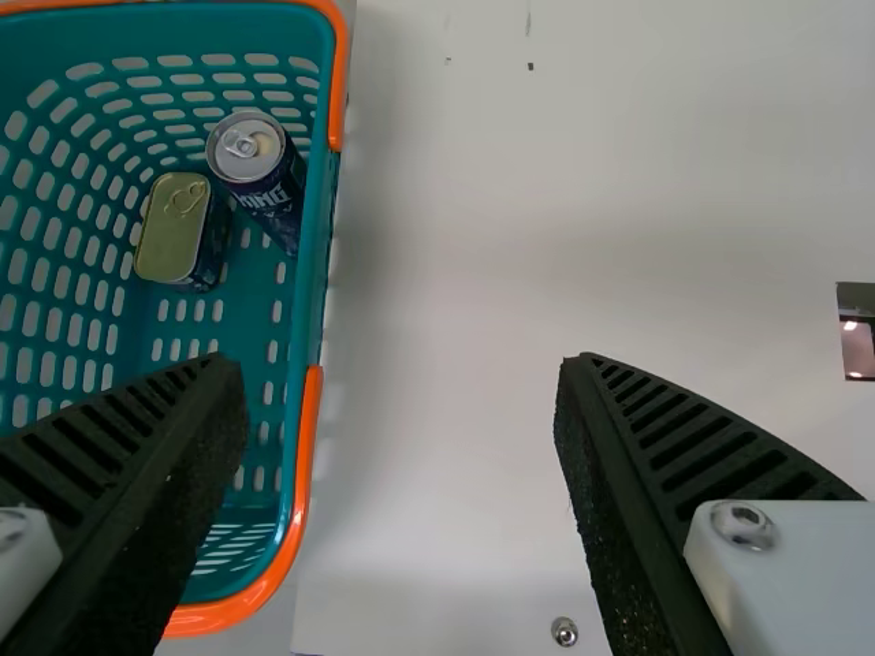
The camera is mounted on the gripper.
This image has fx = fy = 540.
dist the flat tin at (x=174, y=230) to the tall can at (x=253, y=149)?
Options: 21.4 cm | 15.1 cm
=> 15.1 cm
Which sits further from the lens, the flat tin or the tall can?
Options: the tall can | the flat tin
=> the flat tin
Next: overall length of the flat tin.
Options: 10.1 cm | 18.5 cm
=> 10.1 cm
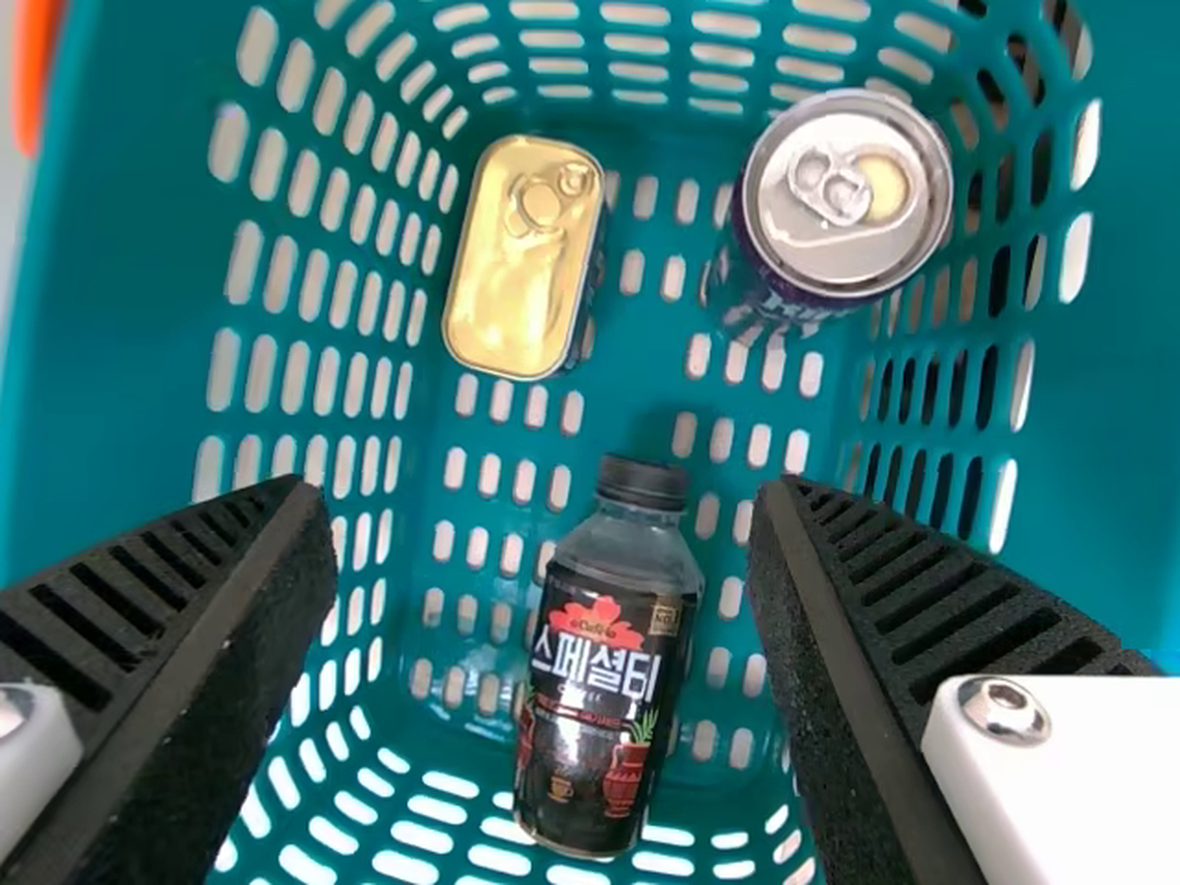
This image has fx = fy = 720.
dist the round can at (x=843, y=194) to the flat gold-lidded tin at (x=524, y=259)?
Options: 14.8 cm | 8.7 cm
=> 14.8 cm
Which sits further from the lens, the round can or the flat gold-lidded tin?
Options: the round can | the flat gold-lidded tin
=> the flat gold-lidded tin
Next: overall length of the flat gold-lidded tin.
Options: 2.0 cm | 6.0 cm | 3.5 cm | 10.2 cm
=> 10.2 cm
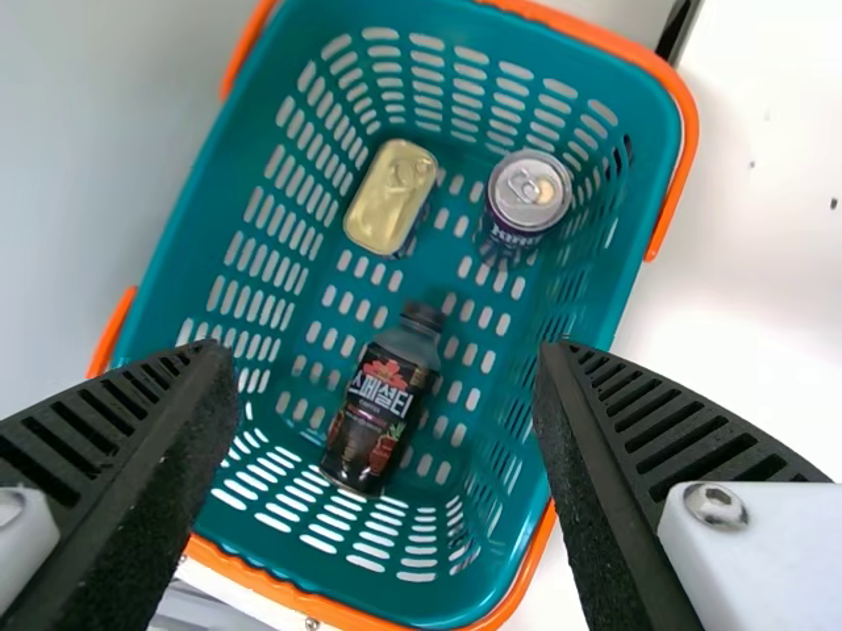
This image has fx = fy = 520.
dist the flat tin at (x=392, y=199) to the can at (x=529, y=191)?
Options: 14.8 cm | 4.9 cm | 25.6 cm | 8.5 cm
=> 14.8 cm
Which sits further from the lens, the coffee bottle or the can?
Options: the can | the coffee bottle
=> the coffee bottle
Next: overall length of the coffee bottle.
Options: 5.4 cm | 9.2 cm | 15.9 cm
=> 15.9 cm
